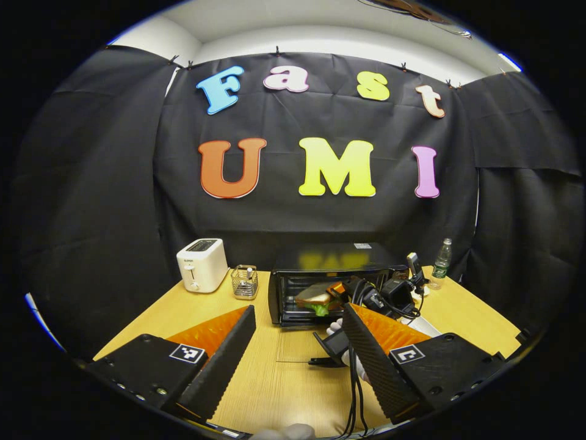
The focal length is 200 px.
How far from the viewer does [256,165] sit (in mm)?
789

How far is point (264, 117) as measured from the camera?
0.76 m

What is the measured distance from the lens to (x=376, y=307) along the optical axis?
0.841ft

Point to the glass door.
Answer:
[305, 348]

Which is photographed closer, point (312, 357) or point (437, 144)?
point (312, 357)

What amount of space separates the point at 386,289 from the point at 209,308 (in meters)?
0.48

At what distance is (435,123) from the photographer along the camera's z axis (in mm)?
707

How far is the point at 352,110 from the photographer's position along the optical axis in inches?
29.83

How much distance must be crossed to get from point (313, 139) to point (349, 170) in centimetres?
22.0

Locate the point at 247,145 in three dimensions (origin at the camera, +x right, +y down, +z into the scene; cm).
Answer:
(-20.0, -36.5, 77.6)

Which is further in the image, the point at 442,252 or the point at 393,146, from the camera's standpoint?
the point at 393,146

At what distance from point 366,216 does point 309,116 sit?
57.3 centimetres

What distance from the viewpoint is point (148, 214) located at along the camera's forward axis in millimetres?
734

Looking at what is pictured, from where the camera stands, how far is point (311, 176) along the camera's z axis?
2.621ft

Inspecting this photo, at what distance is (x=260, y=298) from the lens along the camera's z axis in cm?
56.0

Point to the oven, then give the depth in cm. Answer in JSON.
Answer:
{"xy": [333, 277], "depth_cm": 39.2}

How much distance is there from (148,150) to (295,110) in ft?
2.39

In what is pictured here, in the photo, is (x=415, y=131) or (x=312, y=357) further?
(x=415, y=131)

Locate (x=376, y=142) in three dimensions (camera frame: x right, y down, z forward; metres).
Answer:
(0.382, -0.412, 0.783)
